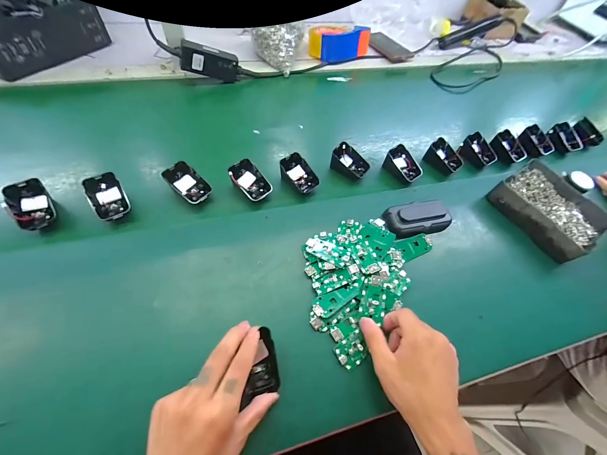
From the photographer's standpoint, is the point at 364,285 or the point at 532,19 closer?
the point at 364,285

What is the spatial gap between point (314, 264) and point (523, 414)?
750 mm

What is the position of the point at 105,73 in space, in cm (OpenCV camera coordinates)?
(-43.1, -33.4, 58.5)

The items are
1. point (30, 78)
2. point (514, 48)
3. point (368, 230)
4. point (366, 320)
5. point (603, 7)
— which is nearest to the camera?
point (366, 320)

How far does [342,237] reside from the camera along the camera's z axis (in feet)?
1.318

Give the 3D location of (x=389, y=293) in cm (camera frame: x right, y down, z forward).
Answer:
(11.4, 8.8, 35.6)

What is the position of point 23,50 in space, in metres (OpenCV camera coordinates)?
(-0.546, -0.345, 0.526)

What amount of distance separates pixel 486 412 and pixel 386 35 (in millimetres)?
1132

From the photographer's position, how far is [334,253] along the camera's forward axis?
1.242 ft

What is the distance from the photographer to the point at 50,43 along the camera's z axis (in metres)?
0.559

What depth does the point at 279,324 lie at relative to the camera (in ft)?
1.134

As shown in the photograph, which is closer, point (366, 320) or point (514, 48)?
point (366, 320)

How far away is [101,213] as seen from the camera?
38.1cm

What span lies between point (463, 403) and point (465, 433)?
0.711m

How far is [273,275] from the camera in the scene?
369mm

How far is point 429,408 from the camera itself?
257 mm

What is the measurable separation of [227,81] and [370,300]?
568 mm

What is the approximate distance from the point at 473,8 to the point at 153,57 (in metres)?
1.012

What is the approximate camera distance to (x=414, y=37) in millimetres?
823

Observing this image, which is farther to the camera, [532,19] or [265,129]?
[532,19]

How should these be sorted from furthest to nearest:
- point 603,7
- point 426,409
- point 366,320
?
point 603,7
point 366,320
point 426,409

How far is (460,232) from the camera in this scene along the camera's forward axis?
0.445 metres

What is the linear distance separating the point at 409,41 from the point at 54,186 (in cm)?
96.2
